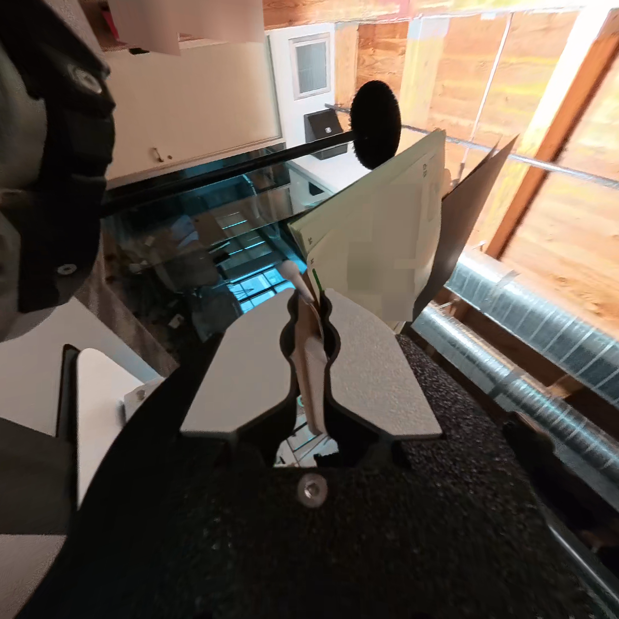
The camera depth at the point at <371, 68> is 9.9 ft.
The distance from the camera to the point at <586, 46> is 4.8 ft.
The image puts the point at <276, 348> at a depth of 0.3 ft.
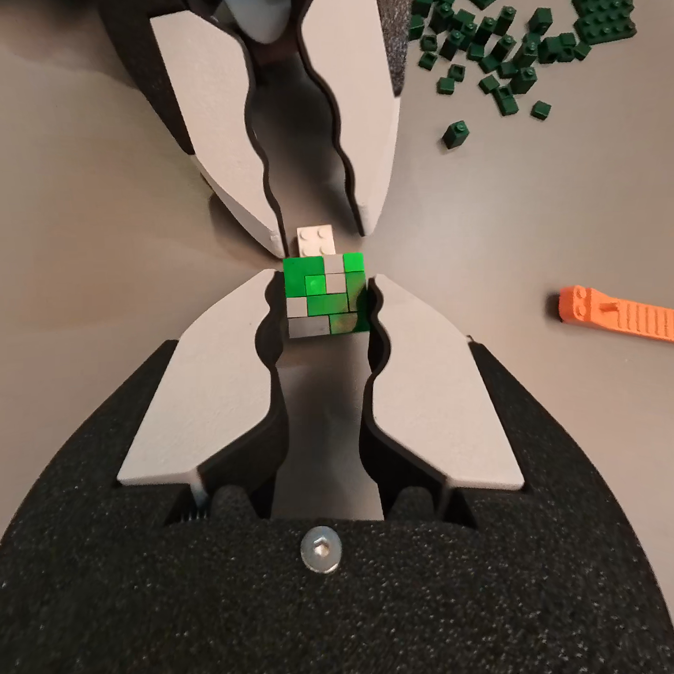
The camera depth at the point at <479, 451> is 0.2 ft.
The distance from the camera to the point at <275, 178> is 0.6 ft.
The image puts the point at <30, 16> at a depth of 0.5 ft.
